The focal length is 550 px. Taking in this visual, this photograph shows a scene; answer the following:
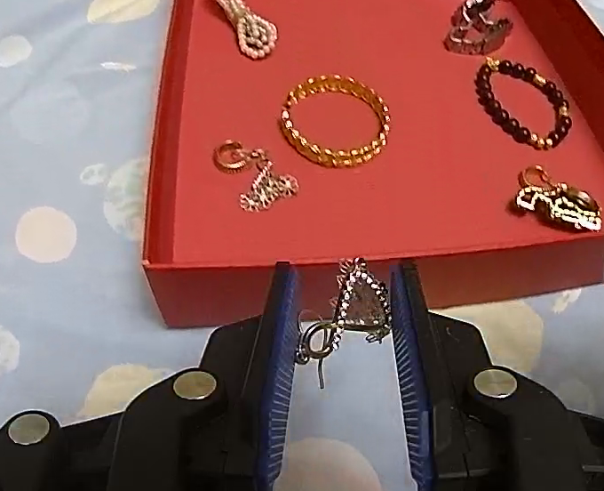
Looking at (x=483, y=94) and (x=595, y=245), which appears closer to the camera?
(x=595, y=245)

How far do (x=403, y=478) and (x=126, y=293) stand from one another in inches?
5.19

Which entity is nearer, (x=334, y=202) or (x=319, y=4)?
(x=334, y=202)

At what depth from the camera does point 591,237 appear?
0.190 m

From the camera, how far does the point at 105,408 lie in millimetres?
197

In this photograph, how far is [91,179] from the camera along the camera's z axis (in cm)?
25.2

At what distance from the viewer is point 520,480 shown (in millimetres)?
65

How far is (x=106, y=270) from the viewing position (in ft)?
0.750

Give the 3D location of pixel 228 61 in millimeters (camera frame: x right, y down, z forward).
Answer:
(-43, -104, 301)

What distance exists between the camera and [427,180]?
0.264m

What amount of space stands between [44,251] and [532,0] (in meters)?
0.340

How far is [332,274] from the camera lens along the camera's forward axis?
0.607ft

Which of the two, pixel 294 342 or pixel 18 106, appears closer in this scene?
pixel 294 342

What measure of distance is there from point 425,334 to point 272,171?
173 mm

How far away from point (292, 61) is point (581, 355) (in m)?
0.220

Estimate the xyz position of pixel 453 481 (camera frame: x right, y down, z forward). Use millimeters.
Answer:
(21, 35, 73)

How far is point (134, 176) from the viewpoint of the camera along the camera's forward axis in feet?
0.837

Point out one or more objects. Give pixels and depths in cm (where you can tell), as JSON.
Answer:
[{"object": "silver drop earring", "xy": [358, 305], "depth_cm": 13.6}, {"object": "silver watch", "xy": [476, 25], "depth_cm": 33.1}, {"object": "gold chain", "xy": [558, 203]}, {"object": "gold bangle", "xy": [336, 121]}, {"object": "dark bead bracelet", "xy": [525, 105]}]
